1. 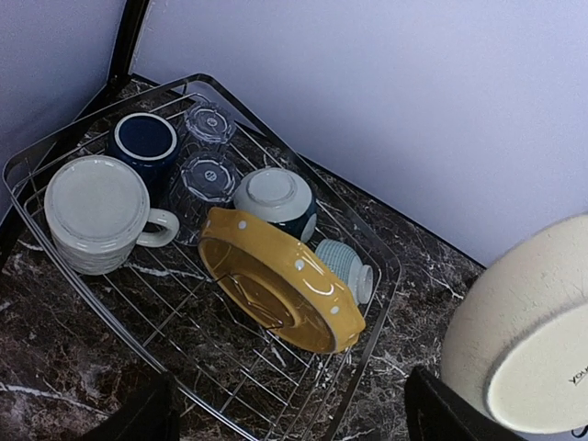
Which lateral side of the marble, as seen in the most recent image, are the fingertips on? right
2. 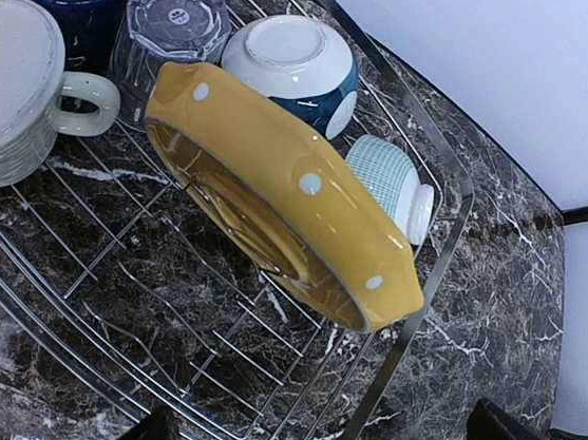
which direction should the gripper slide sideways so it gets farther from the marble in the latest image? right
